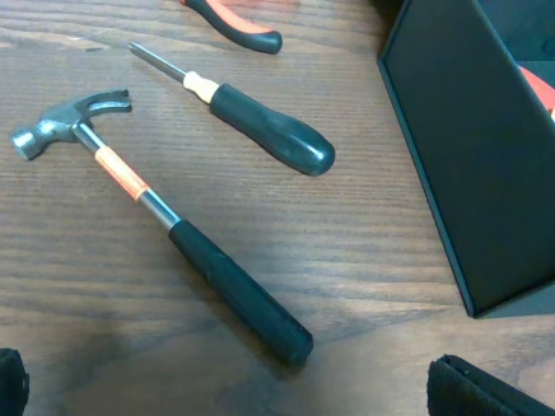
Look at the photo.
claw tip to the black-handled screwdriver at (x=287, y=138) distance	151 millimeters
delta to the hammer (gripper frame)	left by 86 millimeters; up by 26 millimeters; forward by 147 millimeters
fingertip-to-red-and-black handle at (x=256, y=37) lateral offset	right by 17 millimeters
